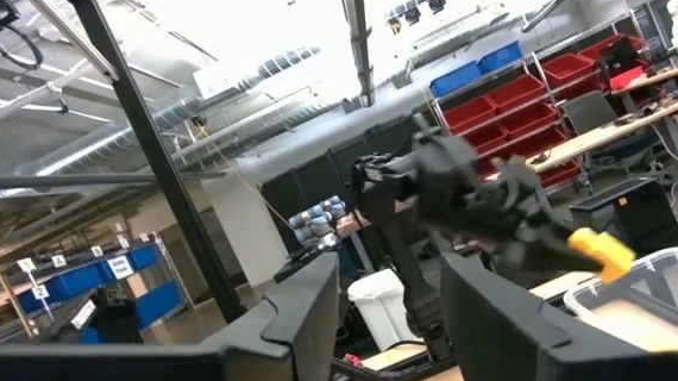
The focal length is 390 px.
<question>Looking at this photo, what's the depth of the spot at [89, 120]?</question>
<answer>roughly 3.883 m</answer>
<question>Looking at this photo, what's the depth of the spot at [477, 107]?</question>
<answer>roughly 4.320 m</answer>
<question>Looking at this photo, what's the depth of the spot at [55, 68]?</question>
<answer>roughly 3.102 m</answer>
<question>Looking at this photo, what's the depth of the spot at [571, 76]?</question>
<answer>roughly 3.927 m</answer>
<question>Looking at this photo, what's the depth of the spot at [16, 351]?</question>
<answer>roughly 0.034 m</answer>
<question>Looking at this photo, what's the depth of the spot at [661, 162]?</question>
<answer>roughly 3.406 m</answer>
